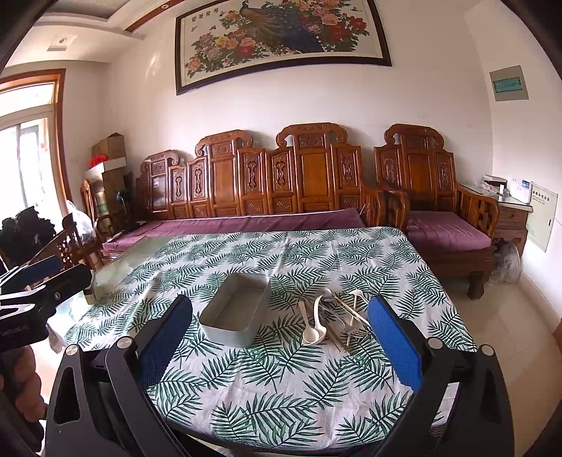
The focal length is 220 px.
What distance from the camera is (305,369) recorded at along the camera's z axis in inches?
13.67

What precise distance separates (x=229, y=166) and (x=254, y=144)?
25.9 centimetres

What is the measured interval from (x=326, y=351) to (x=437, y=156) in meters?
1.639

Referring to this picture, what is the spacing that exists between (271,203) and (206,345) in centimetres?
128.8

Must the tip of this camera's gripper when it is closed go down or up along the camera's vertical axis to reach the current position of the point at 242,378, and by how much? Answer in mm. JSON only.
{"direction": "down", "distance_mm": 226}

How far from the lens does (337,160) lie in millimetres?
1442

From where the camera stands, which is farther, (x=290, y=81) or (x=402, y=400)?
(x=290, y=81)

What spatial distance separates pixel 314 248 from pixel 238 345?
1.577 ft

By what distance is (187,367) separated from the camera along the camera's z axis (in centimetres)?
36.0

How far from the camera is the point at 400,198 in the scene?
0.931 meters

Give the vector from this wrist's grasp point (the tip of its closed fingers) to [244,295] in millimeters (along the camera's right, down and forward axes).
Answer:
(-96, 122, 444)

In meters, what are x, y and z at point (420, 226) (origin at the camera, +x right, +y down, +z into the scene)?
(0.807, -0.064, 1.048)

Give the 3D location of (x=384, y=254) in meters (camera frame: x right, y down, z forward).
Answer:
(0.364, 0.060, 0.687)

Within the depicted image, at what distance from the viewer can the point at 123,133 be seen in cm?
172.5

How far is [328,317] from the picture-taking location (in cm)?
47.0

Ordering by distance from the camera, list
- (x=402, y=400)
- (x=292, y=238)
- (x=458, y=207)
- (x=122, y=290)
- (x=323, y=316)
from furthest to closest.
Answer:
(x=458, y=207) > (x=292, y=238) > (x=122, y=290) > (x=323, y=316) > (x=402, y=400)

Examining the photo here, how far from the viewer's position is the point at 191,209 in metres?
1.755

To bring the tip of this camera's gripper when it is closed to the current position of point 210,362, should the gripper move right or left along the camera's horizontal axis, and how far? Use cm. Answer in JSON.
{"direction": "left", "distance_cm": 14.1}

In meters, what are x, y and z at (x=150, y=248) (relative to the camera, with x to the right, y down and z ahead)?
(-0.649, 0.057, 0.953)

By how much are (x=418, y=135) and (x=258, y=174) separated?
128.1cm

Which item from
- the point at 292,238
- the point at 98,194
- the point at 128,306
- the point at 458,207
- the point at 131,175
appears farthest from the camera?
the point at 131,175

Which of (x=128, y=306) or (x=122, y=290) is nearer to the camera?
(x=128, y=306)

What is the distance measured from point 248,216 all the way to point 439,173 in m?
1.517

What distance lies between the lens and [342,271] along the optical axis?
2.074ft

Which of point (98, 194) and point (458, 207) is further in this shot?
point (98, 194)

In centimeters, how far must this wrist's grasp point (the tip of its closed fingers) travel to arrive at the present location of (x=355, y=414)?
29.7

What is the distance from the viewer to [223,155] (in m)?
1.609
